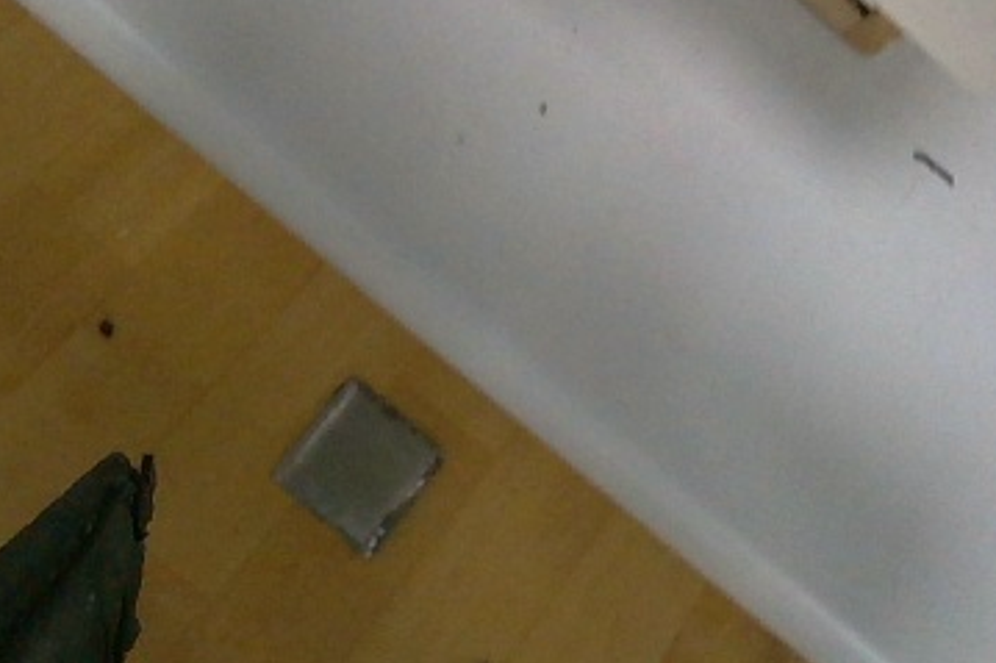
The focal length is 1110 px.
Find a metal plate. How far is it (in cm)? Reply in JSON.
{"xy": [356, 467], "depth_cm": 105.4}
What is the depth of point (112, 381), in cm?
101.4
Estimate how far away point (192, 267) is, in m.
1.072
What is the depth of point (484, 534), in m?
1.066
